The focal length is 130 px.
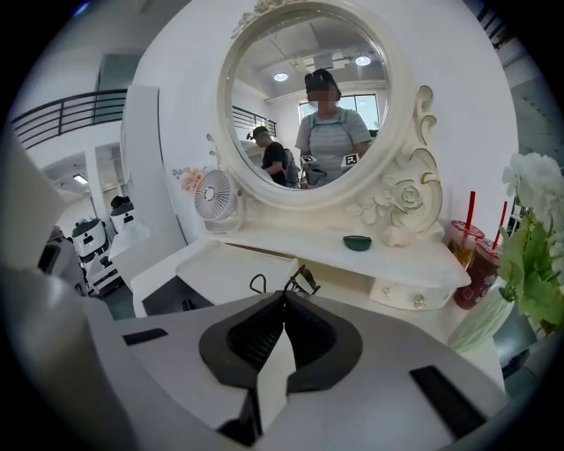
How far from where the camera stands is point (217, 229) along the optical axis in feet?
1.279

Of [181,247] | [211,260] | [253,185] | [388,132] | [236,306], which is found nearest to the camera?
[236,306]

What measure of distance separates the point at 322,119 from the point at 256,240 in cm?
96.7

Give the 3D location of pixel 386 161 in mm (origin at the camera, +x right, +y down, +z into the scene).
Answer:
(193, -124, 200)

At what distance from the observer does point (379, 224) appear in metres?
0.257

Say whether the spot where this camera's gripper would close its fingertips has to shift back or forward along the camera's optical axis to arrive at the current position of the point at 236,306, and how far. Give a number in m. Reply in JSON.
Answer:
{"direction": "back", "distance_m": 0.027}

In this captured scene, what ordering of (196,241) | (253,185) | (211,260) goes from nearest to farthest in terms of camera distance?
(211,260) → (253,185) → (196,241)

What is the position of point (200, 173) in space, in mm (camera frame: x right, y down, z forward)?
(-331, -213, 452)

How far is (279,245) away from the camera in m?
0.293

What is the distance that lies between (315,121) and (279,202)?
0.844m

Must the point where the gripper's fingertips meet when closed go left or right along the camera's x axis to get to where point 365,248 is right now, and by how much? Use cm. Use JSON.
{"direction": "right", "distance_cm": 16.3}

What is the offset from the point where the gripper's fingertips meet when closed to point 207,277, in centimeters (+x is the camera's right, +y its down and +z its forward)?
(-14.6, 4.8, 12.7)

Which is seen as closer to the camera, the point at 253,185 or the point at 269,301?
the point at 269,301

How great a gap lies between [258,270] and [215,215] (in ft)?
0.676

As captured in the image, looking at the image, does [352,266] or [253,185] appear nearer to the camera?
[352,266]

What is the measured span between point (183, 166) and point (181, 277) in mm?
655

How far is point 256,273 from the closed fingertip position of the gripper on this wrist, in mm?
142

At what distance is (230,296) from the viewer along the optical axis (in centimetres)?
19.1

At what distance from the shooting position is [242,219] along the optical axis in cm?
38.5

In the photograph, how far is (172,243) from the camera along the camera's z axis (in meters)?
0.896

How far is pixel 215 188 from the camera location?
34.0 centimetres

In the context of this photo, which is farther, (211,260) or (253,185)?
(253,185)

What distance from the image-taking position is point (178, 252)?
0.483 m

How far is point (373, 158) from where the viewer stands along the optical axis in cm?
21.2

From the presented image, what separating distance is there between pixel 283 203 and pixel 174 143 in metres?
0.796

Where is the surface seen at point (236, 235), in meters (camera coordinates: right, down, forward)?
(-0.135, 0.024, 0.362)

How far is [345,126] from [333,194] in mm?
812
